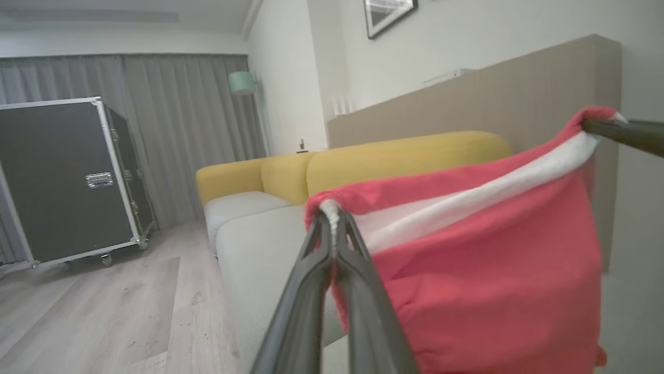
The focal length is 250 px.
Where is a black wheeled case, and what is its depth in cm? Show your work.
Position in the image: (67, 177)
Edge pixels: (69, 99), (79, 258)
Size in the image = sqrt((79 - 69)^2 + (258 - 99)^2) = 159 px
True size: about 116.5 cm
Depth = focal length * true size / size in the image = 250 * 116.5 / 159 = 183.2 cm
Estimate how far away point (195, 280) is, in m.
1.528
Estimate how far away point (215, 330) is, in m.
1.050
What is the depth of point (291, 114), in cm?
242.4
